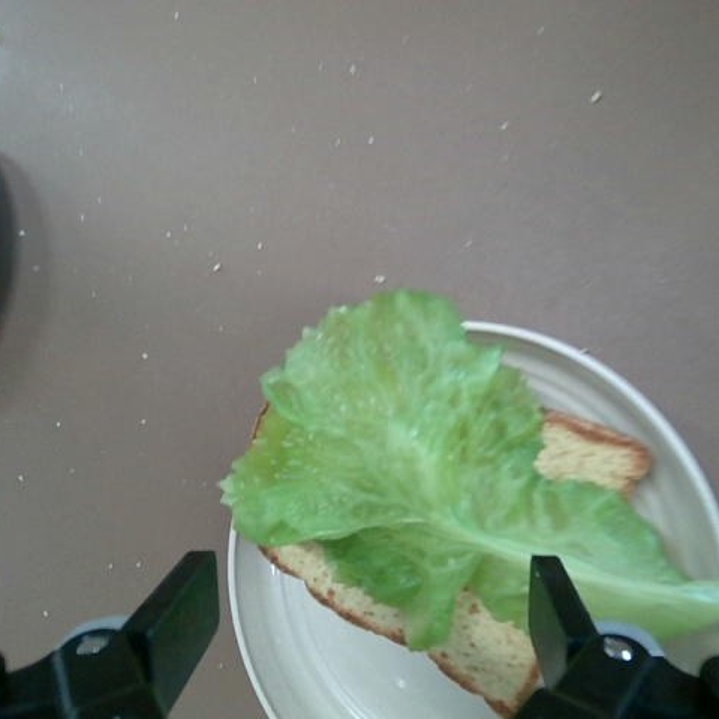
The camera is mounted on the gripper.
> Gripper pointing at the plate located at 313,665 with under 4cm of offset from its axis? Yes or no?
no
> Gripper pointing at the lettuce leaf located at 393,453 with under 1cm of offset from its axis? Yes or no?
no
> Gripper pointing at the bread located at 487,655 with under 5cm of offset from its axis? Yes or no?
no
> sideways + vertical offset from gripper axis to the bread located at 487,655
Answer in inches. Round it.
In the end effector's frame, pointing the fingers straight at the bread located at 487,655 calls for a shift of 2in right and 2in down.
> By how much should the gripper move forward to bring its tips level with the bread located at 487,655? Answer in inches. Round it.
2in ahead.
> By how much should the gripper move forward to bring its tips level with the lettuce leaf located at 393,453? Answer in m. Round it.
The lettuce leaf located at 393,453: 0.04m.
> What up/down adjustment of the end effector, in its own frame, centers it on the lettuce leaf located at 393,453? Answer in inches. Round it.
Go 1in up.
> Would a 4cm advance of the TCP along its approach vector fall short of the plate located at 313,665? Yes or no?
yes
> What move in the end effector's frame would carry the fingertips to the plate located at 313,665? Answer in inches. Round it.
Move the gripper 1in left, 3in down and 3in forward.
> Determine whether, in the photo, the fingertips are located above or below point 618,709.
The fingertips appear above point 618,709 in the photo.
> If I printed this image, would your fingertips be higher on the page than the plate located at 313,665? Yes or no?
Yes.
